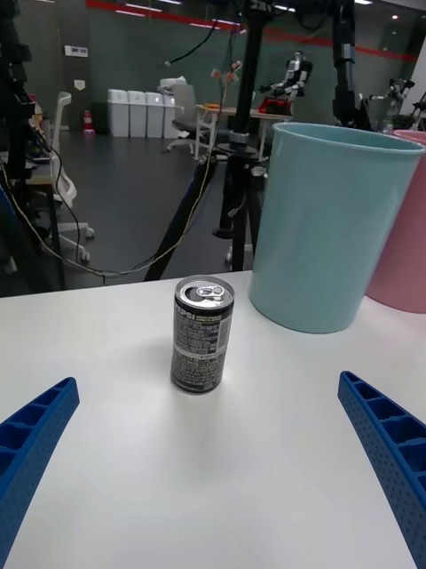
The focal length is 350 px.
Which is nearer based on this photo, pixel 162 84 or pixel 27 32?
pixel 27 32

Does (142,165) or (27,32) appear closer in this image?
(142,165)

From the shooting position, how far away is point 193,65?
6141 mm

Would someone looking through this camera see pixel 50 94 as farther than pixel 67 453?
Yes

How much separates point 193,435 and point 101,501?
3.28 inches

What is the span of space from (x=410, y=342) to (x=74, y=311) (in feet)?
1.38

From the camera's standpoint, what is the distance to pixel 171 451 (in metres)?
0.27

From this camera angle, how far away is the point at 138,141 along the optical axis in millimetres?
5880

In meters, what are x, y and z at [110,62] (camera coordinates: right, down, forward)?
(-1.624, -3.597, 5.558)

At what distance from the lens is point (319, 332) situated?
43.4cm

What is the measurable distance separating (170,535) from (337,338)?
29.5cm

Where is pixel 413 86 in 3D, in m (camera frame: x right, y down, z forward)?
(3.959, -3.912, 6.766)

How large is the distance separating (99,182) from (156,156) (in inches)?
61.38

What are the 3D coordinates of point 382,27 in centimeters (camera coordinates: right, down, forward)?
(324.7, -492.4, 656.7)

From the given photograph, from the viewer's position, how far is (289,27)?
631.8 cm

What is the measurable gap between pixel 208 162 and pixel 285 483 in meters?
0.69

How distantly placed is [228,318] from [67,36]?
6.52 metres

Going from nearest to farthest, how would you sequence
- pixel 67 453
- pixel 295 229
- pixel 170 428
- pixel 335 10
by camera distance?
pixel 67 453
pixel 170 428
pixel 295 229
pixel 335 10

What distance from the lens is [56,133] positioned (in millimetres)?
1827

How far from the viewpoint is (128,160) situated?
4701 mm

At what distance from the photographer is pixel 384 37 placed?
6.65 meters

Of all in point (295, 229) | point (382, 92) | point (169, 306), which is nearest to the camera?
point (295, 229)

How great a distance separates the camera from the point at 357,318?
475 mm
